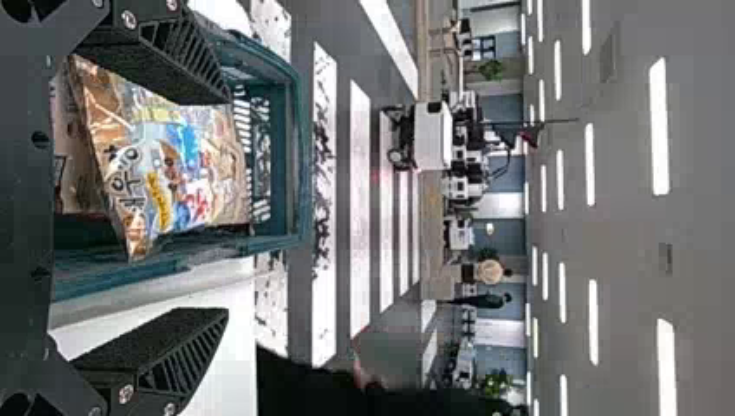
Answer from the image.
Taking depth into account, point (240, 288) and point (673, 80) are 416 centimeters apart.
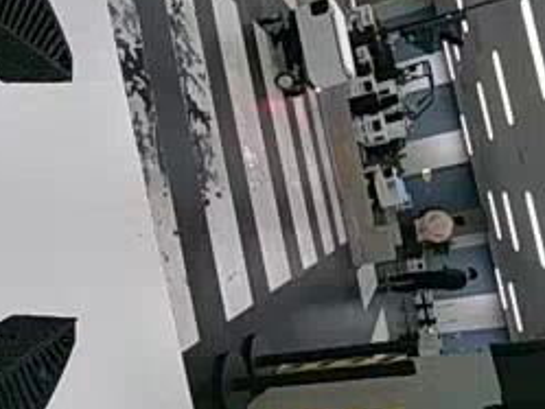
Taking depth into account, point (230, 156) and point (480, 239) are 1281 centimeters apart.
